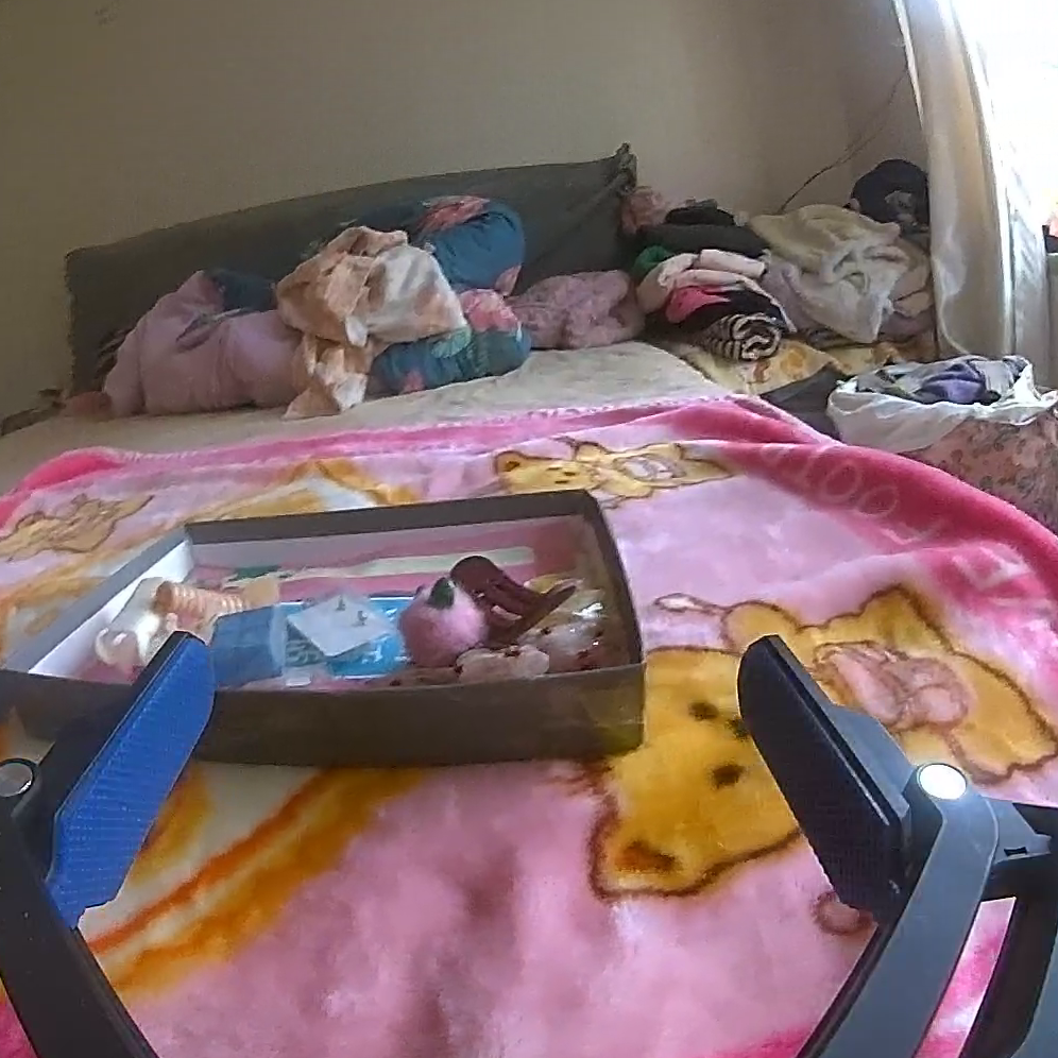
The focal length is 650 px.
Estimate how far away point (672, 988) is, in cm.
12.8
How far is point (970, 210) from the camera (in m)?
1.270
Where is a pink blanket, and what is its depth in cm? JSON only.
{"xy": [508, 954], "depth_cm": 15.0}
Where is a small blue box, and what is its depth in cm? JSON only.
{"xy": [248, 647], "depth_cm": 24.6}
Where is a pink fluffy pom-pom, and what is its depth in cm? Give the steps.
Position in the image: (442, 624)
Endpoints: (406, 648), (474, 601)
Apparent size = √((474 - 406)² + (648 - 601)²) = 83 px
True size ≈ 3.6 cm
Depth = focal length × true size / apparent size = 650 × 3.6 / 83 = 28.2 cm
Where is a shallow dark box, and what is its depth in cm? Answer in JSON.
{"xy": [584, 715], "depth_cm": 22.6}
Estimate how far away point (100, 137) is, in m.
2.192
